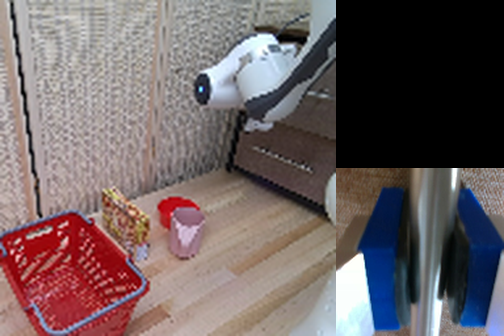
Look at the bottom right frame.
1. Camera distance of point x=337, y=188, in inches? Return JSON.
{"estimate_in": 5.2}
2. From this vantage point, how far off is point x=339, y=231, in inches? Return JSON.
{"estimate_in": 5.7}
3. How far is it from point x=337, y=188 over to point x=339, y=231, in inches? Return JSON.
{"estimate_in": 1.1}
